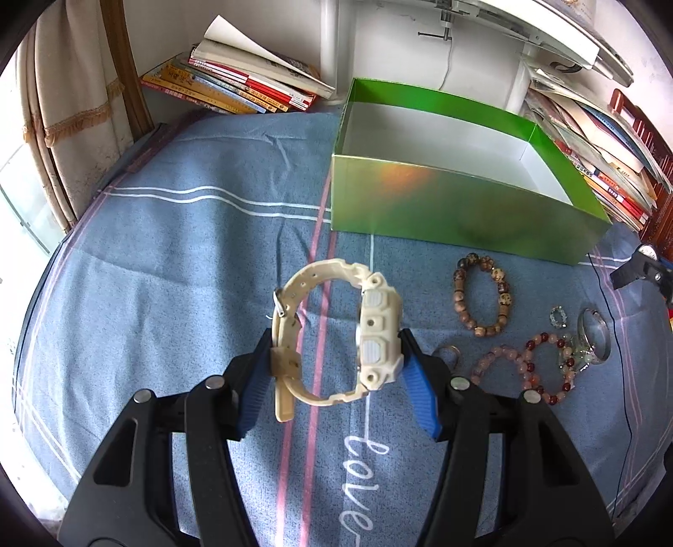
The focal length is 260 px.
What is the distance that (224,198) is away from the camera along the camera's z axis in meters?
0.222

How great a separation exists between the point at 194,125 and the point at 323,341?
0.403 meters

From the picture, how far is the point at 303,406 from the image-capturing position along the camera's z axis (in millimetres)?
135

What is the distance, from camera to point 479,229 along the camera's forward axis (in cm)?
18.2

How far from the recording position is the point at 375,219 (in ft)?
0.626

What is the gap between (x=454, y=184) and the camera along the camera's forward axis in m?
0.151

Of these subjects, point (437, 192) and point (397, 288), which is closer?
point (437, 192)

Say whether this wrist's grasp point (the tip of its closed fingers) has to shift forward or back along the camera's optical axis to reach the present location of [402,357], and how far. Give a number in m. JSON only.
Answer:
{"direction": "back", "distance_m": 0.040}

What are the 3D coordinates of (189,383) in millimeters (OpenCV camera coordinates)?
(-96, 76, 137)

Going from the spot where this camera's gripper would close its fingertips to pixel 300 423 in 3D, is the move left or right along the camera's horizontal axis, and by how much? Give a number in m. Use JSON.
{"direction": "left", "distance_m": 0.020}

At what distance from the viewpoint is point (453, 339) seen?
159 mm

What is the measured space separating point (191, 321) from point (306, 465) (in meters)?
0.123

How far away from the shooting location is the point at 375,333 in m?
0.088

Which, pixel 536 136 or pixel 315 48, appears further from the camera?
pixel 315 48

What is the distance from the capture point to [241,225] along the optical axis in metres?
0.211

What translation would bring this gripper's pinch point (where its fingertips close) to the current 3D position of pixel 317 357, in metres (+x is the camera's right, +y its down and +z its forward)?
(-0.011, 0.021, 0.022)

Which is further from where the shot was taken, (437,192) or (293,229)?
(293,229)

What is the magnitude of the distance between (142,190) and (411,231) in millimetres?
315

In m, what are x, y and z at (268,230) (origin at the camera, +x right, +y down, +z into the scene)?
(-0.056, -0.031, 0.210)

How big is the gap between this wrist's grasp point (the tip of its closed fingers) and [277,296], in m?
0.038

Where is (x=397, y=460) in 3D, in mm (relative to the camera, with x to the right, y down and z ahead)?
(35, 111, 115)

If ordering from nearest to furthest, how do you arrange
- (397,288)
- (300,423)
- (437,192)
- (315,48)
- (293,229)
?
(300,423) → (437,192) → (397,288) → (293,229) → (315,48)

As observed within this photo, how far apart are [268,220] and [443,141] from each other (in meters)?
0.256

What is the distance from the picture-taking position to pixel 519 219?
163 millimetres

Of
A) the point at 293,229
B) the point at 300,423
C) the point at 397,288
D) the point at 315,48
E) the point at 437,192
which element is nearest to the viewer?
the point at 300,423

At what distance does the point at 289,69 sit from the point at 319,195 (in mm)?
243

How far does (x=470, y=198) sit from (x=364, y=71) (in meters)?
0.400
